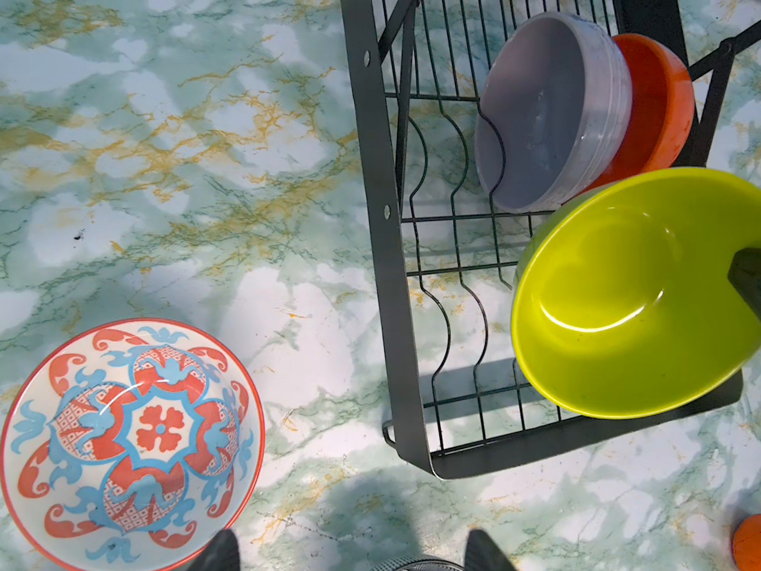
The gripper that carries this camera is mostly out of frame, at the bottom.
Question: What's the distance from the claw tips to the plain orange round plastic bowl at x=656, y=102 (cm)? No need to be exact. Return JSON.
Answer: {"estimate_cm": 33}

